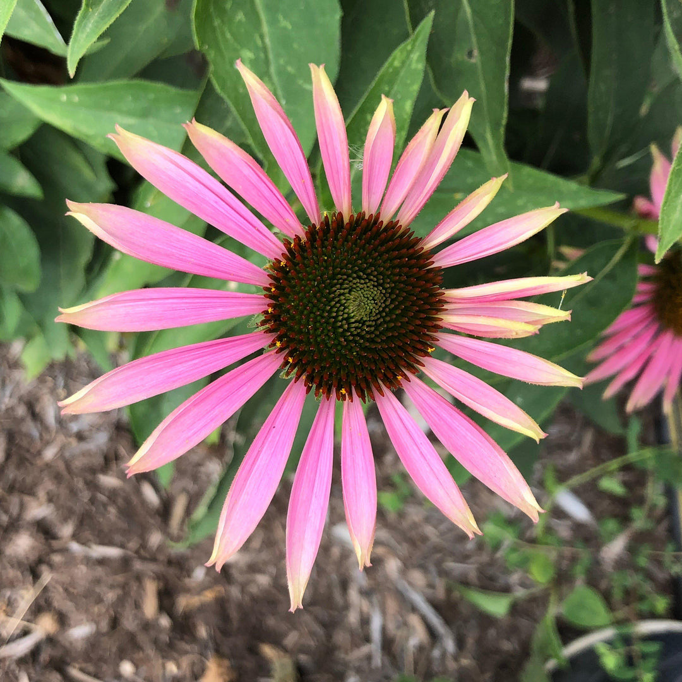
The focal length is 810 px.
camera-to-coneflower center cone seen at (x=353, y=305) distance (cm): 14
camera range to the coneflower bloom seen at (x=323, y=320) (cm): 15
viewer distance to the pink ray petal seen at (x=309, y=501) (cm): 14
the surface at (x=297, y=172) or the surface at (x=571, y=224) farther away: surface at (x=571, y=224)
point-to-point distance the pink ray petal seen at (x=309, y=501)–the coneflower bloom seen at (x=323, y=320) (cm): 3
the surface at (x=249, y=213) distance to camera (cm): 13
